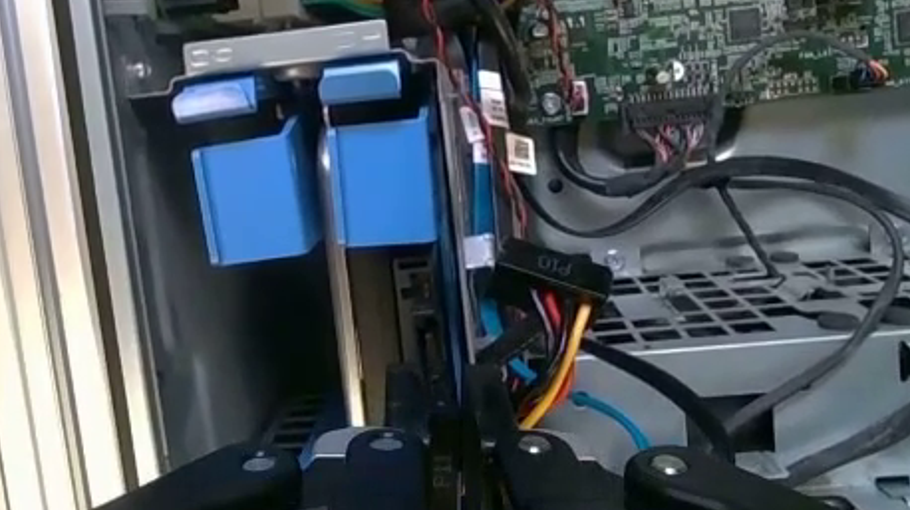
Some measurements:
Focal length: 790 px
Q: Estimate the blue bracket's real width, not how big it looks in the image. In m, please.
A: around 0.021 meters
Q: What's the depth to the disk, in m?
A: around 0.176 meters
